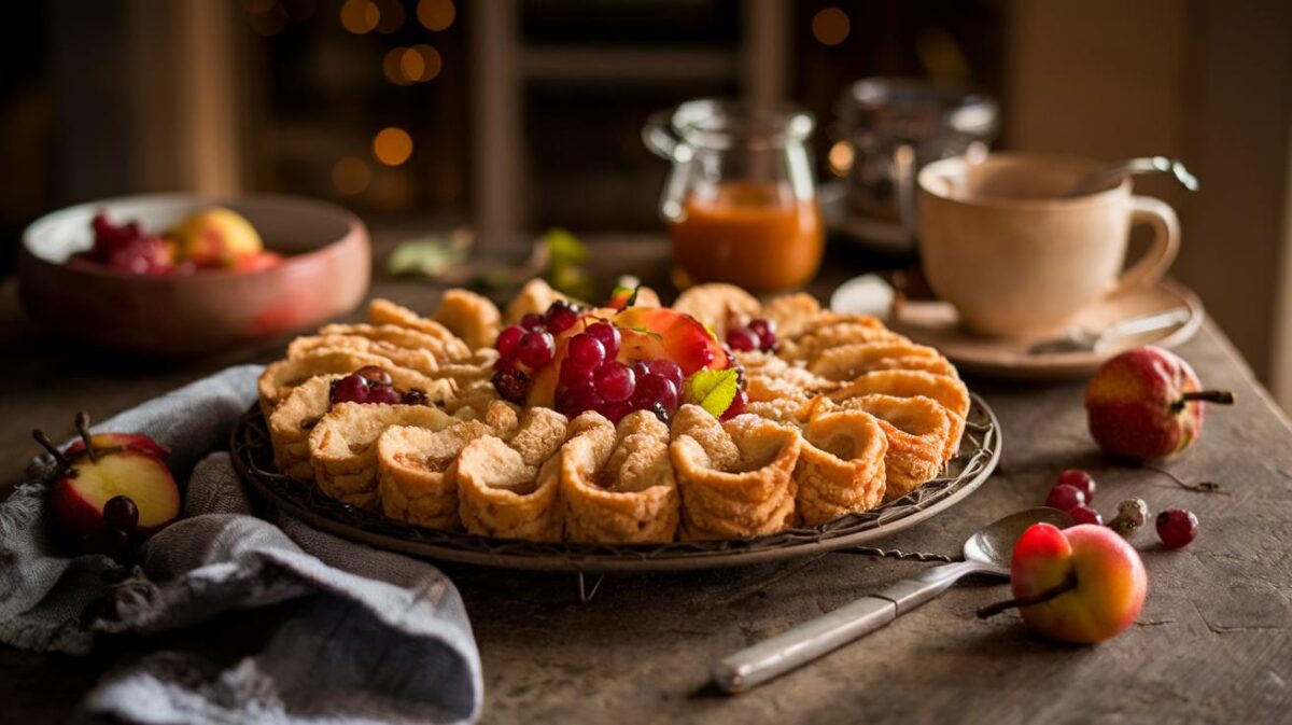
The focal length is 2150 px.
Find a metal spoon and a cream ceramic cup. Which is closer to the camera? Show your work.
Metal spoon: at (878, 605), depth: about 76.3 cm
Cream ceramic cup: at (1033, 239), depth: about 100.0 cm
Depths: 76.3 < 100.0
Answer: metal spoon
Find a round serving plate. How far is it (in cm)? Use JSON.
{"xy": [618, 556], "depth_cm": 75.3}
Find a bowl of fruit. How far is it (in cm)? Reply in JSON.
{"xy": [192, 269], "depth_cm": 105.7}
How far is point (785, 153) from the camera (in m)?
1.154
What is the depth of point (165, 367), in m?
1.045
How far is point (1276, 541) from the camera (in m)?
0.833
